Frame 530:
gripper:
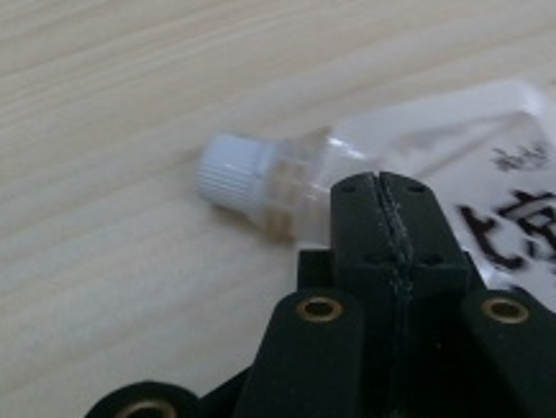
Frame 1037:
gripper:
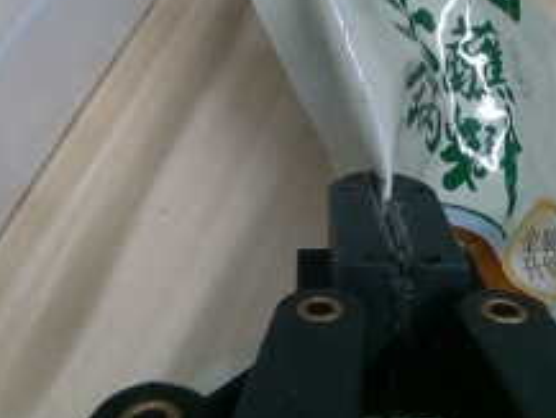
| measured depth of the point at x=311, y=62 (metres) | 0.110 |
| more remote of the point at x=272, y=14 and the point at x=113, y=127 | point at x=113, y=127 |
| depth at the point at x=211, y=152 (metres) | 0.161 |
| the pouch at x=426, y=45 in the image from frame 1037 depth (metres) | 0.123 |
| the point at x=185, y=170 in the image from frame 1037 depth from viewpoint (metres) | 0.158 |
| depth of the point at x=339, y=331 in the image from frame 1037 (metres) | 0.067 |
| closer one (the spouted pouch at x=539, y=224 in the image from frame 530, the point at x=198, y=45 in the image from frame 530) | spouted pouch at x=539, y=224 in the image from frame 530 |
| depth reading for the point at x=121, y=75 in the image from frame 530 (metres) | 0.163 |
